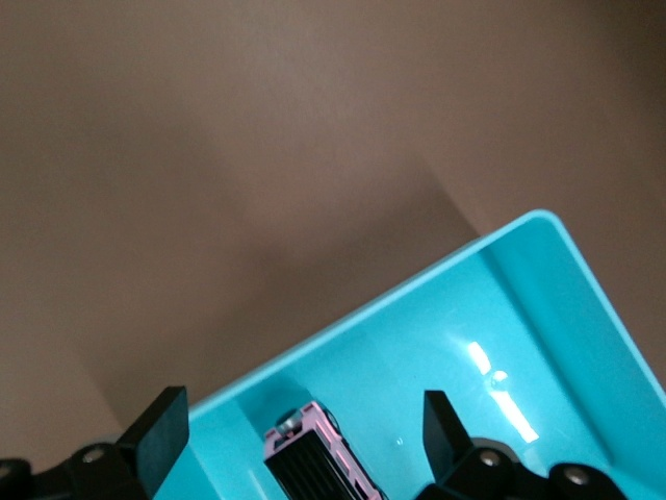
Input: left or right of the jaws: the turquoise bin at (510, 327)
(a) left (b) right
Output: (b) right
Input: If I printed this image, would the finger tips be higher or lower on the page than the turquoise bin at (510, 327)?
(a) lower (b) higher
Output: (a) lower
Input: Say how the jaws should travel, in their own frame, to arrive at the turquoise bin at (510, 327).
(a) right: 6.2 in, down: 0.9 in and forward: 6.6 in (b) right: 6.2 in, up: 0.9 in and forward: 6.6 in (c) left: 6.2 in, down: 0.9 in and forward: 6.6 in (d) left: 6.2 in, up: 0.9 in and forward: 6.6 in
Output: (a) right: 6.2 in, down: 0.9 in and forward: 6.6 in
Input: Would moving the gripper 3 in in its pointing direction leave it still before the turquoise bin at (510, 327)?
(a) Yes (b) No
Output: (a) Yes
